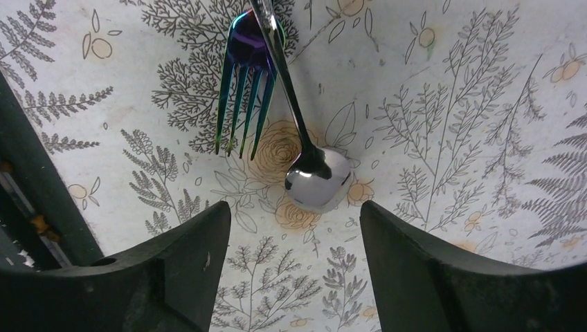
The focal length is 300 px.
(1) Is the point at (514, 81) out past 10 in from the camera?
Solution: No.
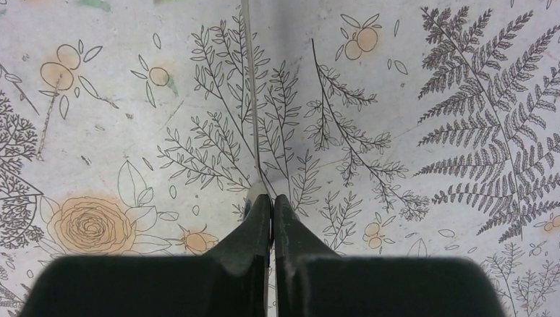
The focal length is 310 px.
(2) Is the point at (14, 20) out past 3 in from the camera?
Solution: Yes.
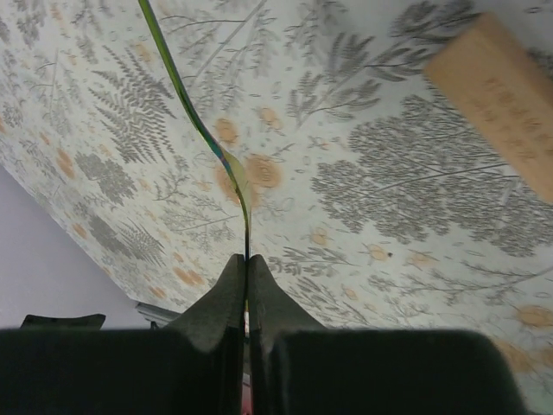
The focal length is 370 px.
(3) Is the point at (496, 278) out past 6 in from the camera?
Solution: Yes.
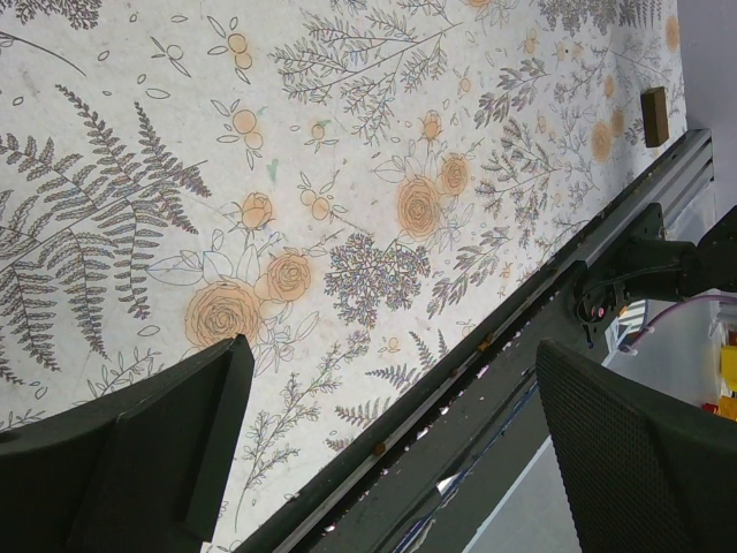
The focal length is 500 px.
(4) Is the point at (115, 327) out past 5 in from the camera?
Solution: Yes.
